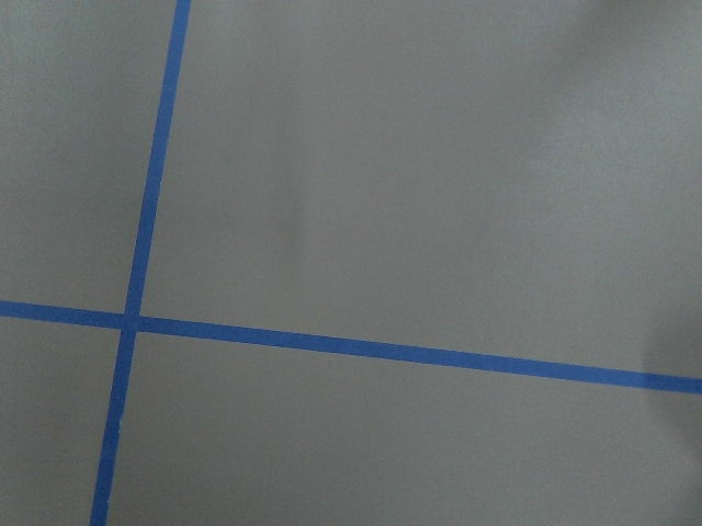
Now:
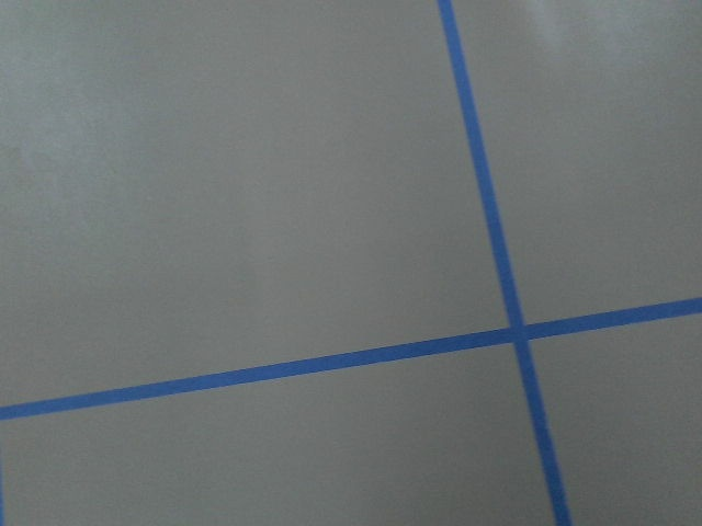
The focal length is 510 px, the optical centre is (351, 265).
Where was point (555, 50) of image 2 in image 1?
[209, 50]
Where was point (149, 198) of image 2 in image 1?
out of view
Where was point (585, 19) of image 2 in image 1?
[249, 30]
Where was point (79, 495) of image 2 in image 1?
out of view
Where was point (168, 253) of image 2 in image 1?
out of view
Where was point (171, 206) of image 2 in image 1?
out of view
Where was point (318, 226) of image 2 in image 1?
out of view
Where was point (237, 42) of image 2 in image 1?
out of view
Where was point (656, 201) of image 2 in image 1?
[236, 227]
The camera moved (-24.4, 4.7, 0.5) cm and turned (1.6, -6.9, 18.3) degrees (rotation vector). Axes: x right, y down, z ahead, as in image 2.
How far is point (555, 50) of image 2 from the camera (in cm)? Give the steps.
Match in image 1: (209, 50)
Lens distortion: small
With the camera's turn undone = (209, 50) rotated by (-1.6, 6.9, -18.3) degrees = (218, 116)
Shift in x = 218 - 555 = -337 px
Pixels from centre = 218 - 351 = -133 px
Depth = (focal length × move right - pixels from centre × move ahead) / shift = (510 × (-24.4) - (-133) × 0.5) / (-337) = (-12444 - (-66.5)) / (-337) = -12377.5 / (-337) = 36.7 cm
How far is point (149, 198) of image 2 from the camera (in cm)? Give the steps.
Match in image 1: out of view, so can't triangulate
Estimated depth ≈ 40.0 cm
